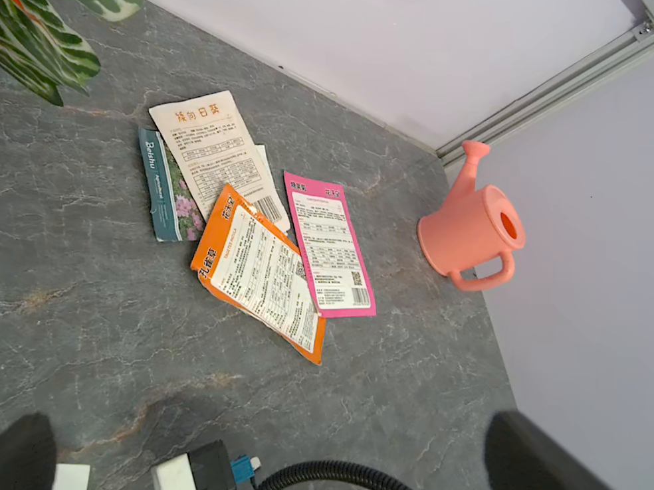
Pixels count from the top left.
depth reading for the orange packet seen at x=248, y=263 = 459 mm
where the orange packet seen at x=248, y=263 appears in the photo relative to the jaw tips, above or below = above
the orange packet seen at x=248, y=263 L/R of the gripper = left
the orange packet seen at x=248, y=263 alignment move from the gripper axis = 12 mm left and 185 mm down
